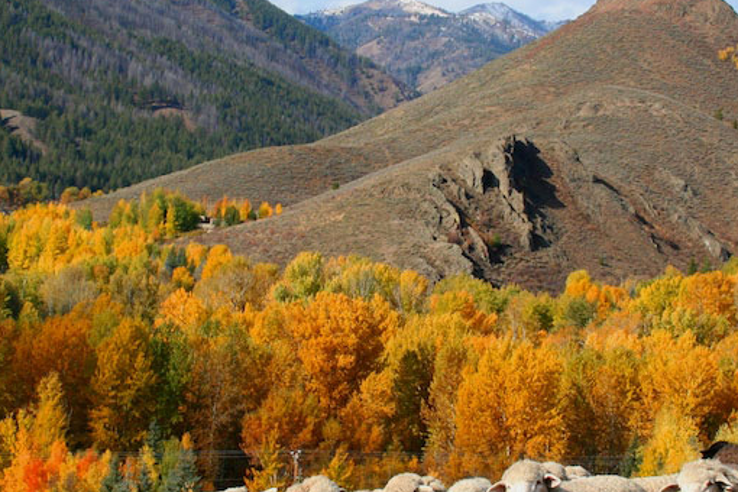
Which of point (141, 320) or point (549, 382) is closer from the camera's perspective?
point (549, 382)

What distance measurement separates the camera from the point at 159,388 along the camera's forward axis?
53631mm

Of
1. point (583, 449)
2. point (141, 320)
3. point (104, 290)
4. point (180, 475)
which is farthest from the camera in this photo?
point (104, 290)

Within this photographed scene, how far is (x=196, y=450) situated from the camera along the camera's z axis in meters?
52.6

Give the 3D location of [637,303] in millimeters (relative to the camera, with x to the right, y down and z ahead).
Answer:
(18900, 4046, 80556)

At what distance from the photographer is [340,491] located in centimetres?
1597

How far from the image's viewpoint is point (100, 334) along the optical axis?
56.2m

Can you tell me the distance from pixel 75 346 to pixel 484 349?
67.0 ft

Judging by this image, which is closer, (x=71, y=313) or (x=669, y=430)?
(x=669, y=430)

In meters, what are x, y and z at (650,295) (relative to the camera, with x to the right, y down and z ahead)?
(19.83, 3.54, 80.66)

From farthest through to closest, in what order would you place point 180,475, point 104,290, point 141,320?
point 104,290
point 141,320
point 180,475

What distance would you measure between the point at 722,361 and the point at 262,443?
78.3 feet

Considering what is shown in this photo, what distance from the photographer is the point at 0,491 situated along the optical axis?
144 feet

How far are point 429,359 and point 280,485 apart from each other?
13873 millimetres

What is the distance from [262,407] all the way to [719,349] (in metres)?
25.9

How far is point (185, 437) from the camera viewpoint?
48656 mm

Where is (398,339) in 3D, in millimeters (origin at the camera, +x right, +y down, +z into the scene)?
(1498, 4797, 58039)

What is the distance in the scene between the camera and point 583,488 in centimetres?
1286

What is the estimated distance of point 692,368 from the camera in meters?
54.0

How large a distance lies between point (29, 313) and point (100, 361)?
17019 mm

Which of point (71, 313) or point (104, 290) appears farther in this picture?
point (104, 290)

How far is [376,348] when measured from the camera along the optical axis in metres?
59.8
